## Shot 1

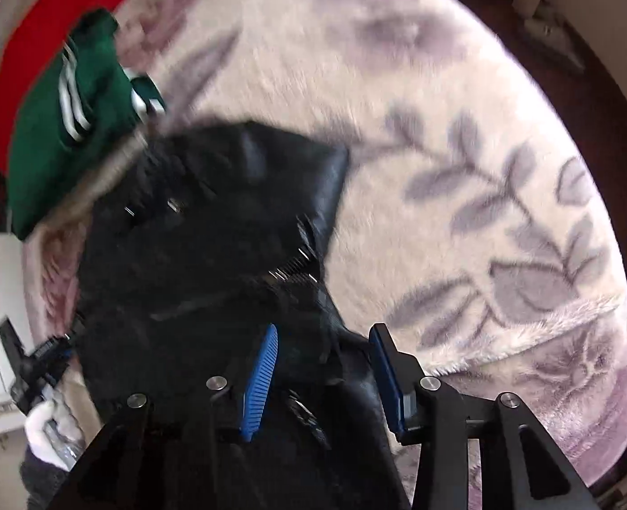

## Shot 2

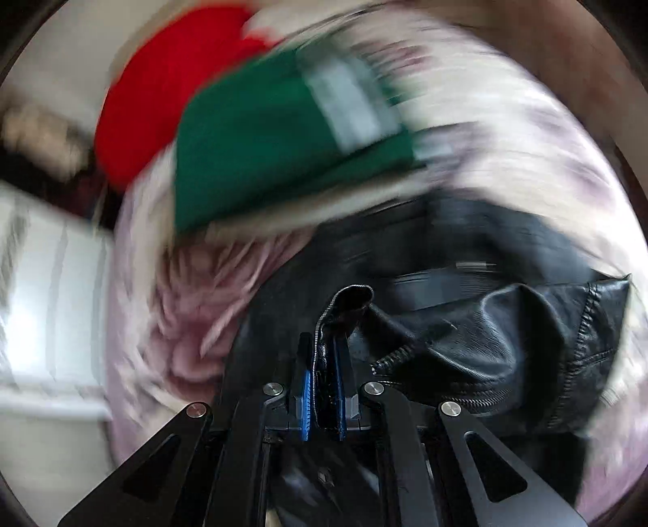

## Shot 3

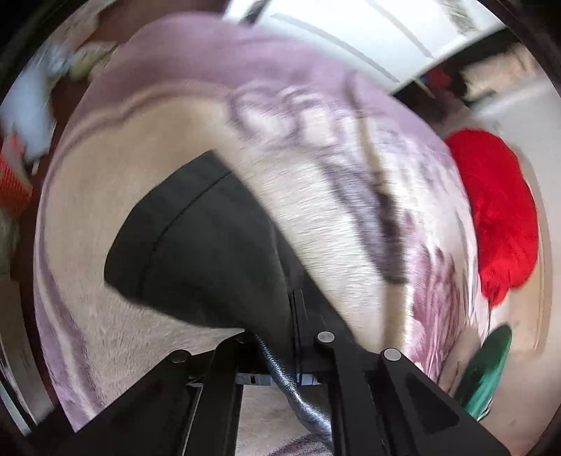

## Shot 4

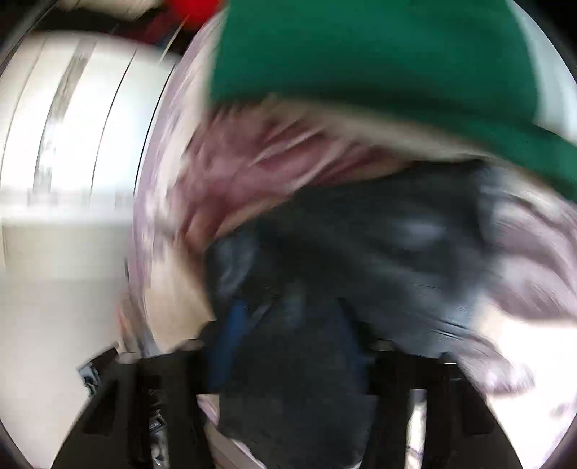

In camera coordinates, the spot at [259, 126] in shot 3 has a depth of 24.1 cm.
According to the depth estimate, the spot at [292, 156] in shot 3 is 25.1 cm from the camera.
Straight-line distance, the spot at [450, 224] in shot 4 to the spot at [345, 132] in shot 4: 13.5 cm.
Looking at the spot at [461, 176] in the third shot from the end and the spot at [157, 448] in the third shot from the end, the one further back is the spot at [461, 176] in the third shot from the end.
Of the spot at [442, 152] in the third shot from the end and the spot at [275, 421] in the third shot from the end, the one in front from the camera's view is the spot at [275, 421] in the third shot from the end.
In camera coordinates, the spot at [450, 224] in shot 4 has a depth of 15.0 cm.
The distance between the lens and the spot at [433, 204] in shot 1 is 20.2 cm.
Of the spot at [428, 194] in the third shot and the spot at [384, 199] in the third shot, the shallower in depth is the spot at [384, 199] in the third shot.
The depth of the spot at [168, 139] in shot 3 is 19.2 cm.
